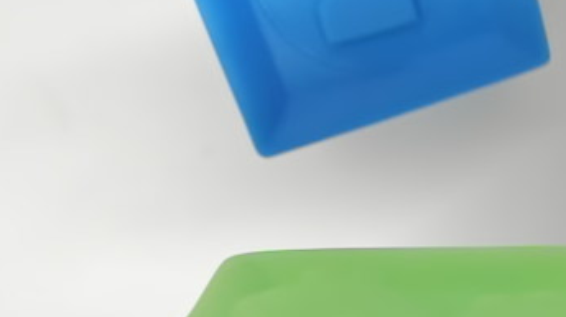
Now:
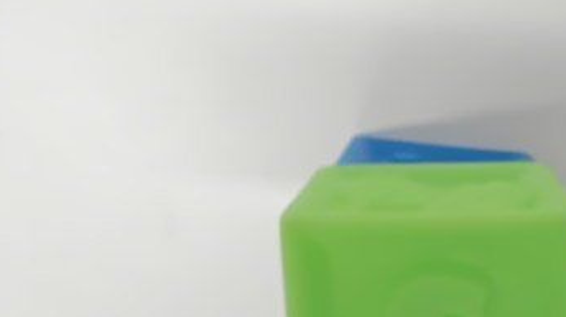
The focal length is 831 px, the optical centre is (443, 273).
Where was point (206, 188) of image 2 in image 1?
[75, 40]
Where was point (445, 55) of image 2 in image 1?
out of view
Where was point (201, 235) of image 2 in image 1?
[98, 107]
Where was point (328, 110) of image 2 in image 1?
out of view
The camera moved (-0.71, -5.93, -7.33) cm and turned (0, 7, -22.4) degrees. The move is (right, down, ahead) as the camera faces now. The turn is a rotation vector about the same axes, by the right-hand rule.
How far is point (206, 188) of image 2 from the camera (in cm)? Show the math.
In image 1: (75, 40)
Lens distortion: small
With the camera's turn undone = (75, 40) rotated by (0, -7, 22.4) degrees = (76, -123)
Shift in y = -123 − 188 = -311 px
Pixels from centre = -123 − 273 = -396 px
Depth = (focal length × move down − pixels from centre × move ahead) ÷ shift = (831 × (-5.93) − (-396) × (-7.33)) ÷ (-311) = (-4927.83 − 2902.68) ÷ (-311) = -7830.51 ÷ (-311) = 25.2 cm
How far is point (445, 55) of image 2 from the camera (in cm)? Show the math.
In image 1: out of view, so can't triangulate
Estimated depth ≈ 24.2 cm
